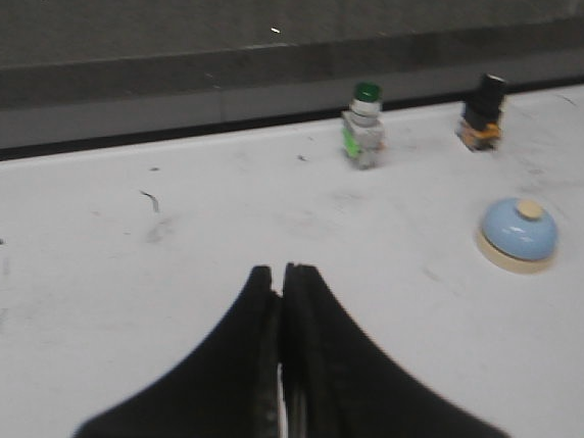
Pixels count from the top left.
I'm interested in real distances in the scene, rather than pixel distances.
- the point at x=242, y=335 ↔ the point at x=142, y=216 distance: 38 centimetres
- camera-nearest of the point at x=464, y=164 and the point at x=142, y=216: the point at x=142, y=216
- lens-to-point at x=269, y=229 distance: 44 centimetres
- depth of the point at x=184, y=287: 39 centimetres
